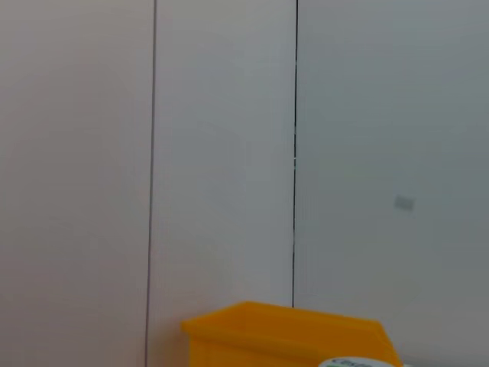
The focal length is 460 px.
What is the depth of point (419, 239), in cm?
79.5
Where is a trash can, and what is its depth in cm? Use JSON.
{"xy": [248, 334], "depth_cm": 47.6}
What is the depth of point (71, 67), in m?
0.460
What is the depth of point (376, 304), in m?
0.831
